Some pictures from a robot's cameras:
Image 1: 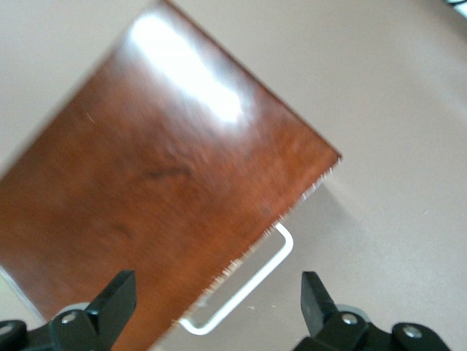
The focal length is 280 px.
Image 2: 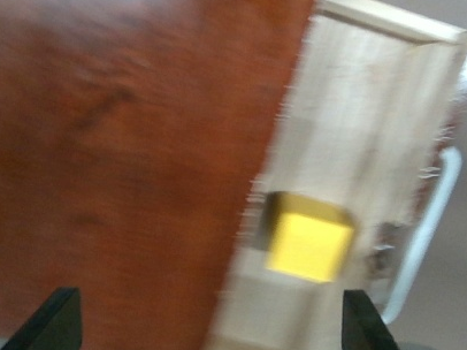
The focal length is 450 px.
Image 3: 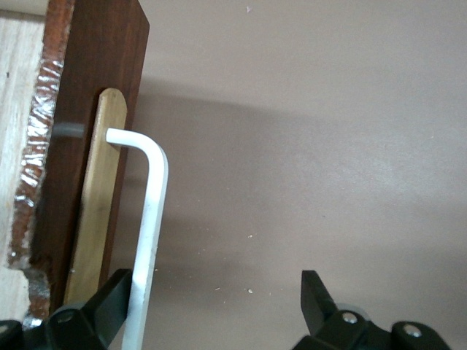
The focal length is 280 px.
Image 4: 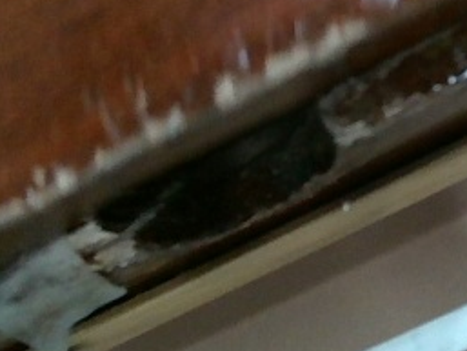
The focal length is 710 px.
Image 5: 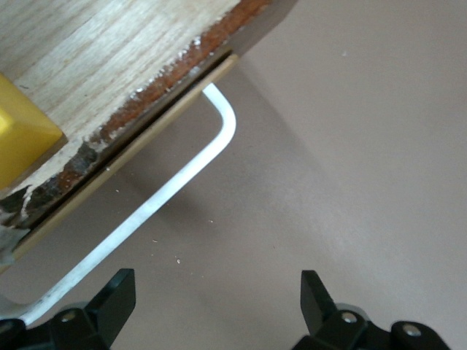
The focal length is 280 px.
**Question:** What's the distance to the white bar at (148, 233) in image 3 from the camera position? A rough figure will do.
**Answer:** 5 inches

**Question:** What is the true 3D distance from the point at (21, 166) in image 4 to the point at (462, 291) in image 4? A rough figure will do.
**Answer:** 8 inches

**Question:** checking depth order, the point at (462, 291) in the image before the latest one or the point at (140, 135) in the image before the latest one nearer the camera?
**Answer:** The point at (140, 135) in the image before the latest one

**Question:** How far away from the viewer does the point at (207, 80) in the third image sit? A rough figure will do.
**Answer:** 12 inches

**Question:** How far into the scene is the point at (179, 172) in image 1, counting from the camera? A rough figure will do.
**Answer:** 11 inches

